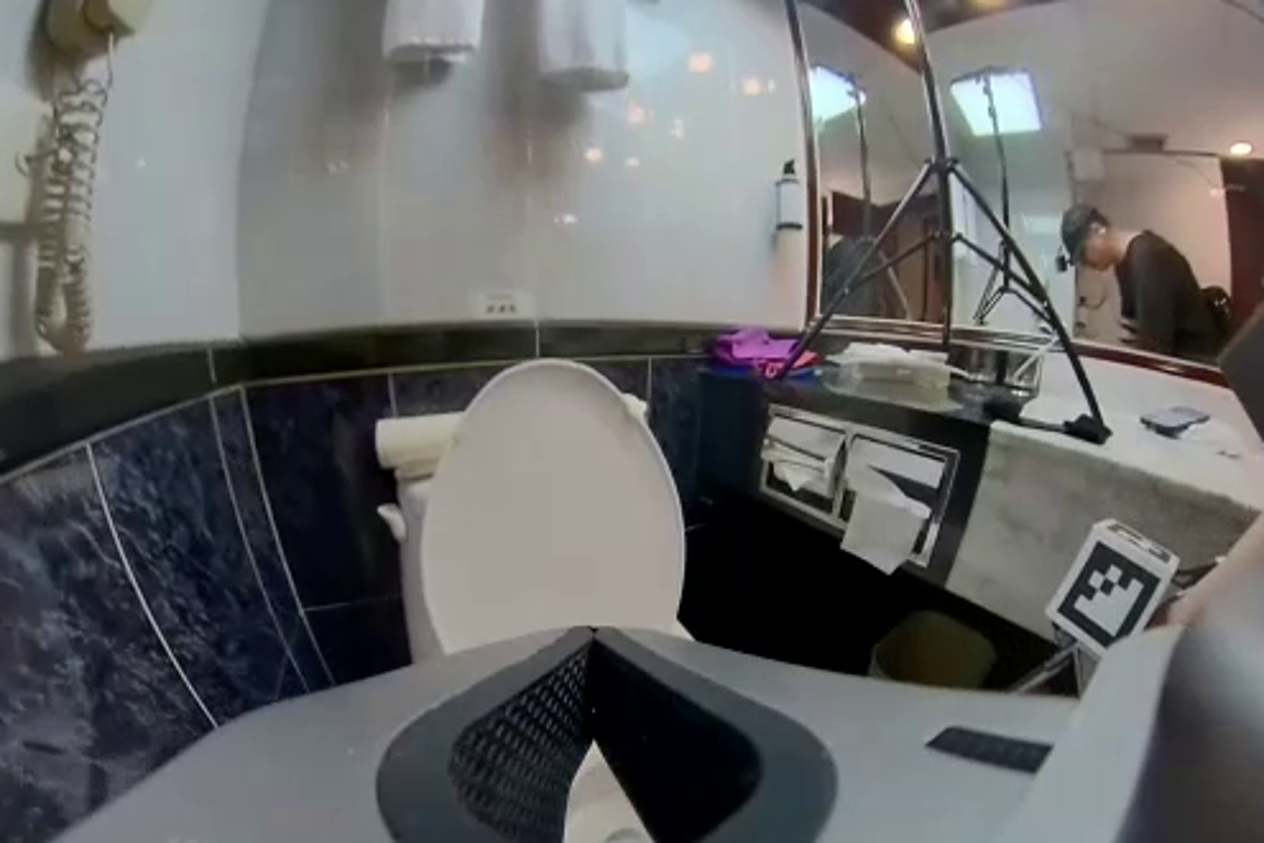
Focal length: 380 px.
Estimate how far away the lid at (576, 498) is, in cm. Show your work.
Physical span ≈ 36.8 cm
Edge pixels: (403, 518), (675, 488)
Span in pixels = √((675 − 403)² + (518 − 488)²) = 274 px
Distance from the camera = focal length × physical span / span in pixels = 380 × 36.8 / 274 = 51.0 cm
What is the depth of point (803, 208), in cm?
72.2
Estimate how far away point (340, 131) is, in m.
0.427
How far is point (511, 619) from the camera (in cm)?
44.8
